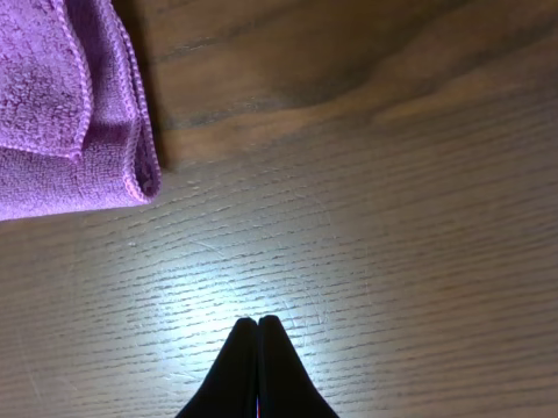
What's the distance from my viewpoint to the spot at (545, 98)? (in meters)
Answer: 0.154 m
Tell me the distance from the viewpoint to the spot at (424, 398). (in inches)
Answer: 7.5 in
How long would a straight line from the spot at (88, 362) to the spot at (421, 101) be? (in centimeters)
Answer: 20.7 cm
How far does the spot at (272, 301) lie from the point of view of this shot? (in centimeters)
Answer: 18.1 cm
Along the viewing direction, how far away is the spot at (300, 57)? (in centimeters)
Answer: 15.3 cm
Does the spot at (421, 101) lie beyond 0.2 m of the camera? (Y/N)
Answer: N
